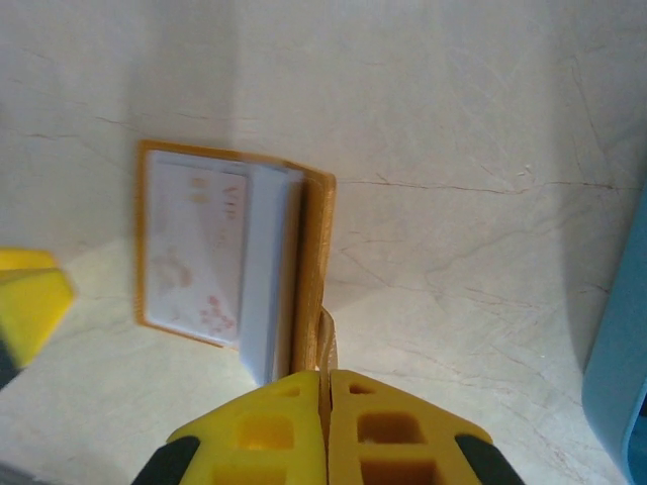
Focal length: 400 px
* **range the card holder located at <227, 253> to point <305, 254>:** 0.043m
* **distance from camera to the card holder located at <227, 253>:** 0.199m
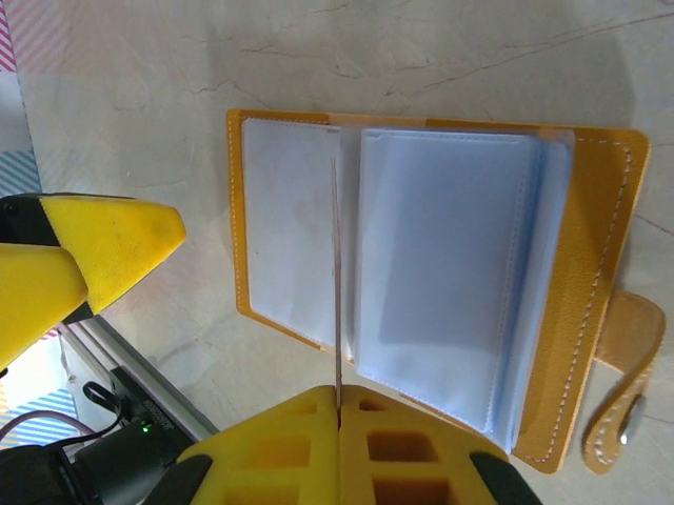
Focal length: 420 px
* **range point <145, 449> to point <430, 40>:** 0.364m
* **distance from camera to point <334, 100>:** 0.157m
